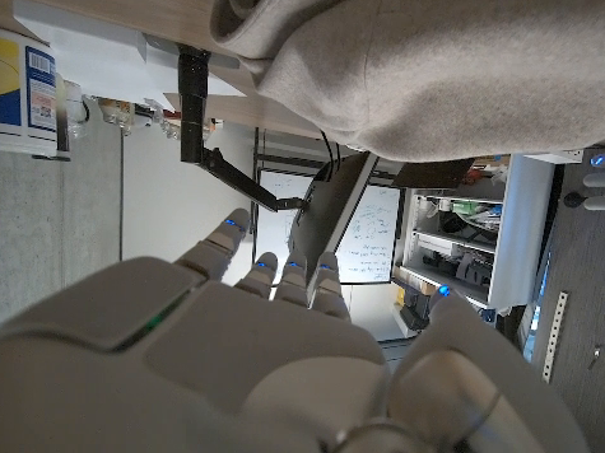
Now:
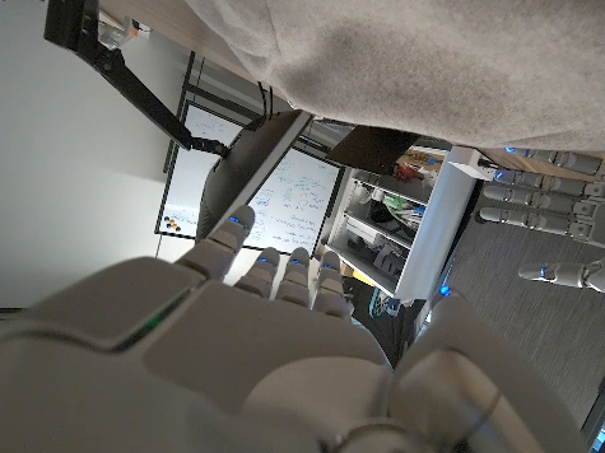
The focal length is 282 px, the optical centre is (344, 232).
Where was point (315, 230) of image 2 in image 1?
[388, 255]
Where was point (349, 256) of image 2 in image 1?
[428, 273]
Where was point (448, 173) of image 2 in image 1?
[521, 164]
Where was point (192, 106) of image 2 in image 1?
[264, 171]
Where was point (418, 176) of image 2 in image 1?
[485, 175]
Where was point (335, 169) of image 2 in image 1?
[396, 191]
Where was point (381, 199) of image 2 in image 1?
[449, 208]
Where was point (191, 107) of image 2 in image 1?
[263, 172]
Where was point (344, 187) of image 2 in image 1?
[408, 206]
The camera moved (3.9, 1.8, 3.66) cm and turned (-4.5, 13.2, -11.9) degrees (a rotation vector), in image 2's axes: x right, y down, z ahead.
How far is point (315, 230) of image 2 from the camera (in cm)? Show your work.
Match in image 1: (388, 255)
Lens distortion: small
Corrected for the turn = (388, 255) rotated by (4.5, -13.2, 11.9) degrees = (320, 235)
Disparity in x = 320 - 315 = 5 px, too small to triangulate
Depth by eye: about 228.8 cm
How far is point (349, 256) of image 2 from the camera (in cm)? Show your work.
Match in image 1: (428, 273)
Lens distortion: small
Corrected for the turn = (428, 273) rotated by (4.5, -13.2, 11.9) degrees = (353, 259)
Disparity in x = 353 - 349 = 4 px, too small to triangulate
Depth by eye: about 229.4 cm
